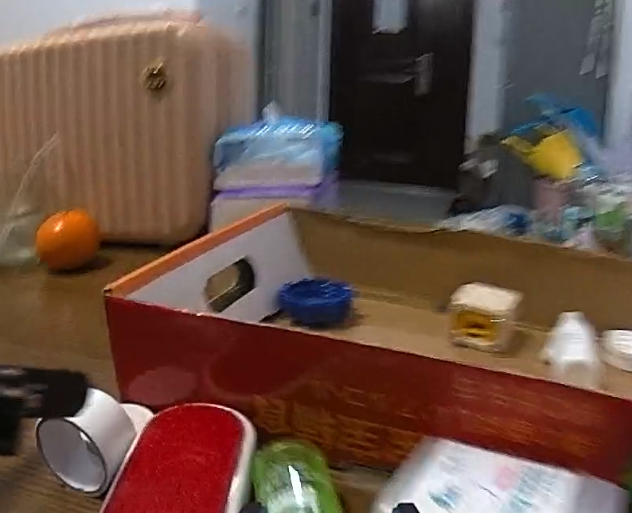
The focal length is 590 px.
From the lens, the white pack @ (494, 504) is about one hundred eighty-two millimetres away.
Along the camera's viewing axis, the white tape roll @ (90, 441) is two hundred twenty-four millimetres out.
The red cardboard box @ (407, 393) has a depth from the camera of two hundred thirty-six millimetres.
